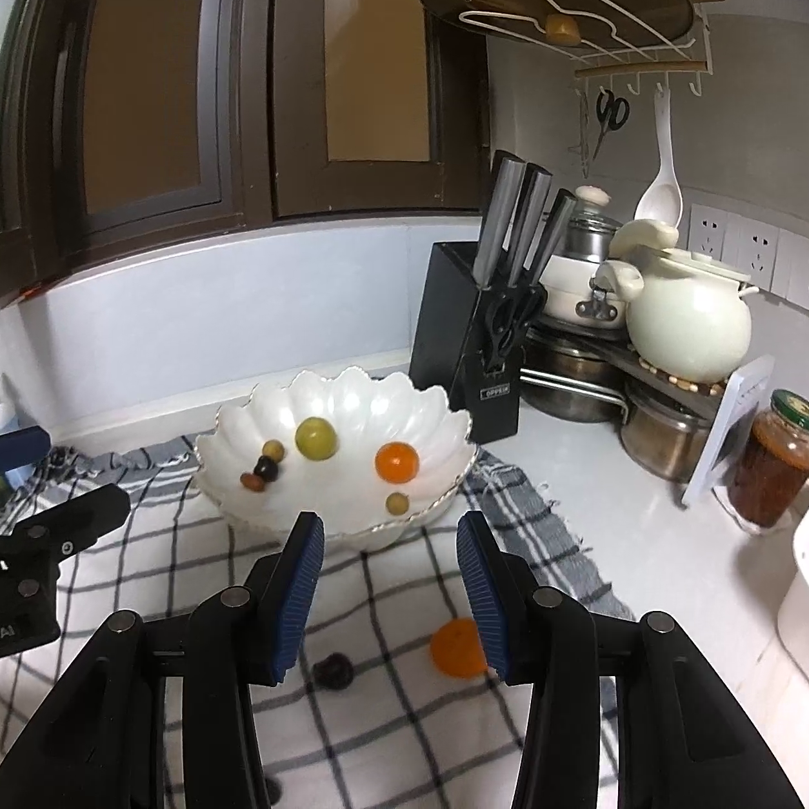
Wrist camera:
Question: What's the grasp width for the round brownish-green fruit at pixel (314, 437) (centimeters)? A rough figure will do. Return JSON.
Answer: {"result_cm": 5}

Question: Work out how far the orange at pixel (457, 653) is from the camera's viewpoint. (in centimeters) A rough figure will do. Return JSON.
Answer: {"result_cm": 23}

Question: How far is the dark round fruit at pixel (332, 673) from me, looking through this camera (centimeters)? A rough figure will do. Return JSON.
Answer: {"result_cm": 22}

